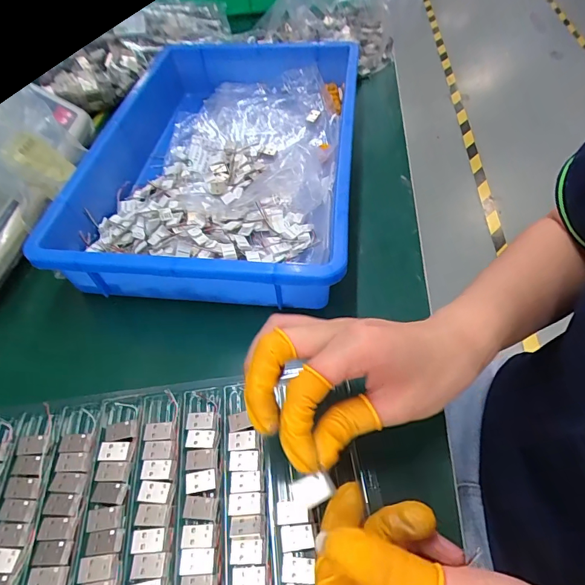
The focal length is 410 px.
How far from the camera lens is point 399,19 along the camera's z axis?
0.523m

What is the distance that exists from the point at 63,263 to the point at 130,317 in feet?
0.240

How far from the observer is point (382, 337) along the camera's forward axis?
0.208m

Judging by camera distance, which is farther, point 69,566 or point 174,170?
point 174,170

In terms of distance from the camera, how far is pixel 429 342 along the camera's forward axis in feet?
0.736

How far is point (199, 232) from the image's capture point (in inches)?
14.37

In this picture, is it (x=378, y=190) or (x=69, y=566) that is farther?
(x=378, y=190)

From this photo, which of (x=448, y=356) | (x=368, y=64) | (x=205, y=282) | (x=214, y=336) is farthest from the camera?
(x=368, y=64)

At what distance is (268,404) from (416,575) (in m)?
0.095

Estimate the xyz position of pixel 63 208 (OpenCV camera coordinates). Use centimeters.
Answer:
(-19.0, -7.0, 33.9)

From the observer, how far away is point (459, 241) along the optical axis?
6.539ft

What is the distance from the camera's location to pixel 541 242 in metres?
0.332

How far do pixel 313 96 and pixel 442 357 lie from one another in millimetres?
389

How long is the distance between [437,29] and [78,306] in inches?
110.01

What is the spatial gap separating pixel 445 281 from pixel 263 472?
1987mm

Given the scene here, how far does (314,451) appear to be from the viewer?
0.204 m

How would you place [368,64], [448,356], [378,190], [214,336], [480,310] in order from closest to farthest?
1. [448,356]
2. [480,310]
3. [214,336]
4. [378,190]
5. [368,64]

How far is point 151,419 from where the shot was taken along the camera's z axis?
0.916 feet

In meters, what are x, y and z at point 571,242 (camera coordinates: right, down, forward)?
(0.225, -0.041, 0.330)

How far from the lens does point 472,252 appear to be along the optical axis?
2.048 m

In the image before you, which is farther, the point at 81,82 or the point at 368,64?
the point at 368,64

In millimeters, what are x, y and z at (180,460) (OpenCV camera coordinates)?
(-72, 108, 263)

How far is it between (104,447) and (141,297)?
12.7 cm
